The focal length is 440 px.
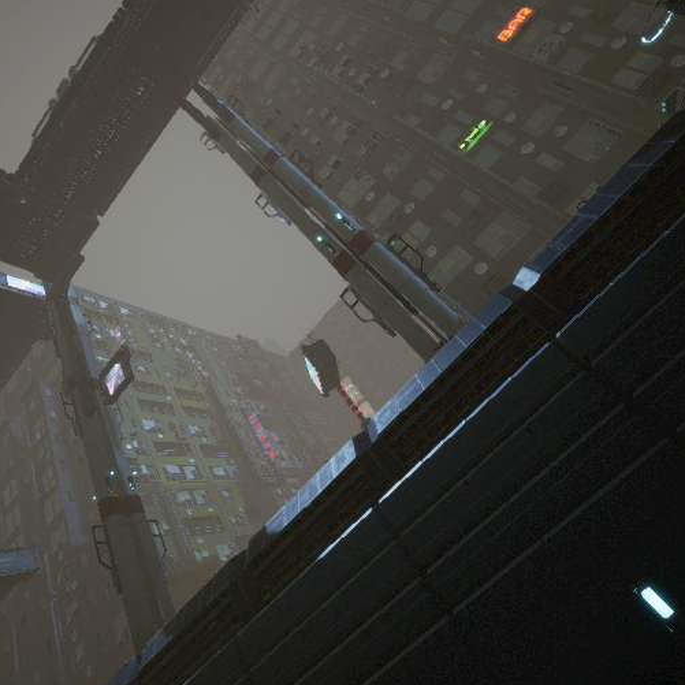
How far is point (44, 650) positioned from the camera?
33266mm

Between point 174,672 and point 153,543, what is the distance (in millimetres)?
9309

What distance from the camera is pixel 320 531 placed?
1261 centimetres

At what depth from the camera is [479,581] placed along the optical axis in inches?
389

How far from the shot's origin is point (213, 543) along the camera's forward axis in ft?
133

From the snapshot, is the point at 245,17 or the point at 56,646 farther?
the point at 245,17

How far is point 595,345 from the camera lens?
971cm

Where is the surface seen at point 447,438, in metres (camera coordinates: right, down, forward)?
(2.56, 2.33, 10.93)

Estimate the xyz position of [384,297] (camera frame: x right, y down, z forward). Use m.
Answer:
(1.70, -1.87, 17.94)

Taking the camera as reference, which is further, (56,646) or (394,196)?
(56,646)

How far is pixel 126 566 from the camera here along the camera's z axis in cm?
2047

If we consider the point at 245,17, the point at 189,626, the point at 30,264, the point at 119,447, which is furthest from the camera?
the point at 245,17

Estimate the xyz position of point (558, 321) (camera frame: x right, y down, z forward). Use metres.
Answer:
(5.12, -0.50, 10.61)

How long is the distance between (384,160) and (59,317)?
2497 centimetres

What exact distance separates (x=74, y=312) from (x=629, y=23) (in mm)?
38753

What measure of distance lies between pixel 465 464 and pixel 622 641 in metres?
4.08

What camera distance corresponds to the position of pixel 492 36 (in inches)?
970

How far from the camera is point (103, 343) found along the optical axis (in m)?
51.5

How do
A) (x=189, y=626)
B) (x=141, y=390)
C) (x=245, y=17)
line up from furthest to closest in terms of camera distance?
(x=141, y=390), (x=245, y=17), (x=189, y=626)

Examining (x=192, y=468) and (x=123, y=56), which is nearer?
(x=123, y=56)

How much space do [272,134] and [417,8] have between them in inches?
512

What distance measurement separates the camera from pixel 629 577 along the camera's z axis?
8719 millimetres

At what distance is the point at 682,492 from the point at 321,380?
19449 millimetres
